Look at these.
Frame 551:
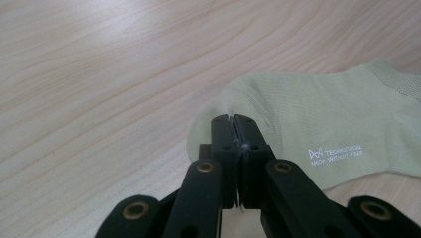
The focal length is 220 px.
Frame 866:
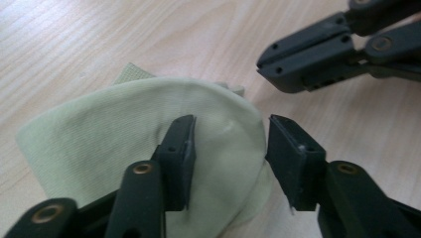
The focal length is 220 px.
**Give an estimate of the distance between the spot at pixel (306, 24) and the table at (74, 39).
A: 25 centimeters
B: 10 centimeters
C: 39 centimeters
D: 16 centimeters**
D

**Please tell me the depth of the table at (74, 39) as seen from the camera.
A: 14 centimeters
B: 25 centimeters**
A

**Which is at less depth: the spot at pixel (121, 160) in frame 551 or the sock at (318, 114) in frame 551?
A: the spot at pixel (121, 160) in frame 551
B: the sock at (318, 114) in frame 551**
A

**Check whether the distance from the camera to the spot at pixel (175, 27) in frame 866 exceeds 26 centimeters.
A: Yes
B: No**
B

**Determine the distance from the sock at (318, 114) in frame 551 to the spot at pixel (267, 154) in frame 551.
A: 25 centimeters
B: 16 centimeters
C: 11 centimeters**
C

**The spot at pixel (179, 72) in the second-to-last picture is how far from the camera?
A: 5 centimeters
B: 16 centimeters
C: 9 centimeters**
B

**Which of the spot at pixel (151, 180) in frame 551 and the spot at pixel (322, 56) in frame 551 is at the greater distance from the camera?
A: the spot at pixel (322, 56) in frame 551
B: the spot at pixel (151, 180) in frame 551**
A

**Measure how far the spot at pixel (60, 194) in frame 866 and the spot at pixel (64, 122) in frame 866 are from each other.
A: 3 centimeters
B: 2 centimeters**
A

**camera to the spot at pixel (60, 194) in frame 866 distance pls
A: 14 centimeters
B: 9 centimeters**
B

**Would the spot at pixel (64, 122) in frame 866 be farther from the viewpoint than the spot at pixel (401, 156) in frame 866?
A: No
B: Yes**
A

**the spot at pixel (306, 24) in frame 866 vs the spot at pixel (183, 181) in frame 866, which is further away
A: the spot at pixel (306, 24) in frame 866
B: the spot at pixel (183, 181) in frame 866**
A

